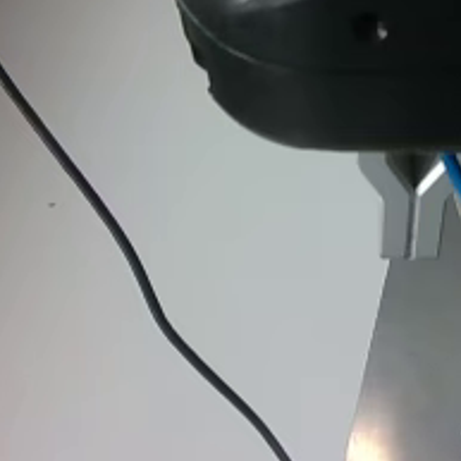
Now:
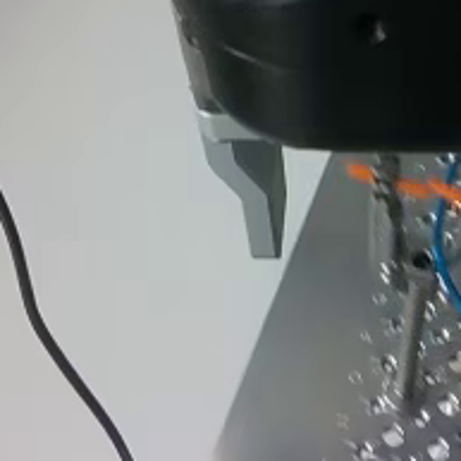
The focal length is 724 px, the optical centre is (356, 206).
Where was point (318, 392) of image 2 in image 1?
[447, 356]
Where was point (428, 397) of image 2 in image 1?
out of view
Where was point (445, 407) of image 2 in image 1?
out of view
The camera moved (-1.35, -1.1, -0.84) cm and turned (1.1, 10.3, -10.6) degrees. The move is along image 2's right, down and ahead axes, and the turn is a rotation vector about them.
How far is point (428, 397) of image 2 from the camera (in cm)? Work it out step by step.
Same point in image 1: out of view, so can't triangulate
Estimated depth ≈ 32.2 cm
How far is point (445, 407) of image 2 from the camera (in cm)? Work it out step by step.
Same point in image 1: out of view, so can't triangulate
Estimated depth ≈ 32.4 cm
